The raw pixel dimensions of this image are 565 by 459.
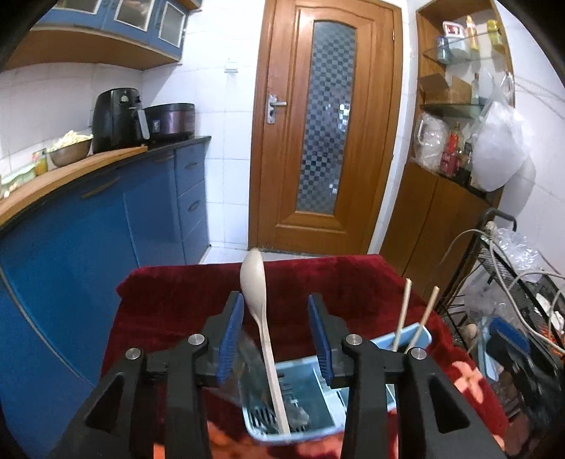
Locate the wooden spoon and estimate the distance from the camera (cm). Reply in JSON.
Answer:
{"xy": [263, 317], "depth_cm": 16.1}

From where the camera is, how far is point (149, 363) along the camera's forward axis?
0.208ft

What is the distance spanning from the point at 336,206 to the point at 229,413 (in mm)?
1318

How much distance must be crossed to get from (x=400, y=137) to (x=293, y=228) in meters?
0.941

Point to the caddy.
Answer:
(328, 398)

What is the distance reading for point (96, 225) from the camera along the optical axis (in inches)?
17.69

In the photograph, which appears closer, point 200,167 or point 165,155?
point 165,155

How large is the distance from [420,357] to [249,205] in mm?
1382

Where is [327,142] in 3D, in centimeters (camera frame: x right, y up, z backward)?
(29.6, 58.9, -117.1)

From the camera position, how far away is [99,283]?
471 mm

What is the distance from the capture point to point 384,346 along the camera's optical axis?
18.8 centimetres

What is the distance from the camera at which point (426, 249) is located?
0.841m

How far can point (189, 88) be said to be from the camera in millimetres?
1007

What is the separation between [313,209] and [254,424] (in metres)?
1.354

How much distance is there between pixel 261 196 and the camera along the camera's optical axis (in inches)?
53.55

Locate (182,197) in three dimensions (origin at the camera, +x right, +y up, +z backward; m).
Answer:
(-0.483, 0.221, -1.011)

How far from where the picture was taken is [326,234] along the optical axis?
145.7 cm

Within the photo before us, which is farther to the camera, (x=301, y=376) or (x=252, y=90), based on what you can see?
(x=252, y=90)

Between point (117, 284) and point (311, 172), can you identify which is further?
point (311, 172)
